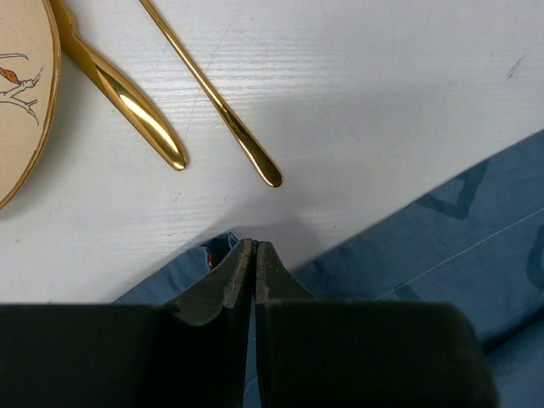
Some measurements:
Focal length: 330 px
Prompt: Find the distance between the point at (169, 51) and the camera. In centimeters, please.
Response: 19cm

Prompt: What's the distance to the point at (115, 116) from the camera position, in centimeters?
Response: 20cm

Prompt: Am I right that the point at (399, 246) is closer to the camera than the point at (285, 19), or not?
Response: No

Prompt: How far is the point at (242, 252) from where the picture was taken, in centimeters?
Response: 12cm

